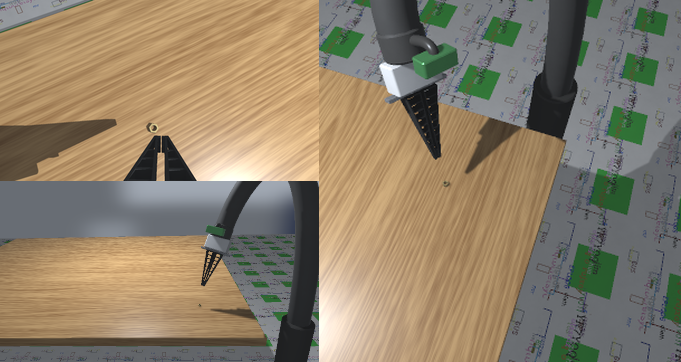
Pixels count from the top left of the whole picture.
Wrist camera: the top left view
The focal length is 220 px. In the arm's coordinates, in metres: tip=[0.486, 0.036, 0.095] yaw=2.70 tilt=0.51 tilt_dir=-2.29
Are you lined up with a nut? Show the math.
Nut: at (155, 126)
Going straight down, the gripper lands at: (151, 143)
Error right in the picture ≈ 0.004 m
Error up in the picture ≈ 0.018 m
Picture right, in the arm's axes = (cos(yaw), sin(yaw)) = (cos(2.70), sin(2.70)) = (-0.904, 0.427)
Picture up, in the arm's axes = (-sin(yaw), cos(yaw)) = (-0.427, -0.904)
Move = error right × picture right + error up × picture up = 0.004 × (-0.904, 0.427) + 0.018 × (-0.427, -0.904) = (-0.011, -0.015) m
Target = tip + move = (0.486, 0.036) + (-0.011, -0.015) = (0.475, 0.021) m
Length of the move = √((-0.011)² + (-0.015)²) = 0.019 m
Lined up (within 0.02 m)? 0.019 < 0.02, so yes
